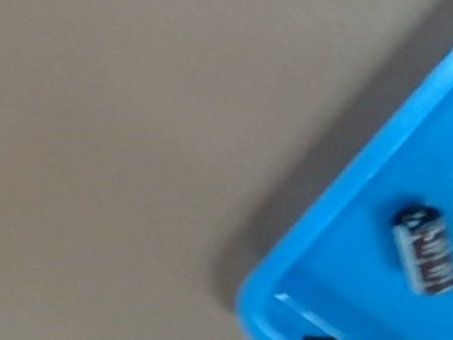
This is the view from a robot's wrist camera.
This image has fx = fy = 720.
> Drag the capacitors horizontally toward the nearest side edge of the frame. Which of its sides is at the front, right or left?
Right.
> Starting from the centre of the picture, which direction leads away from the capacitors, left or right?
Left.
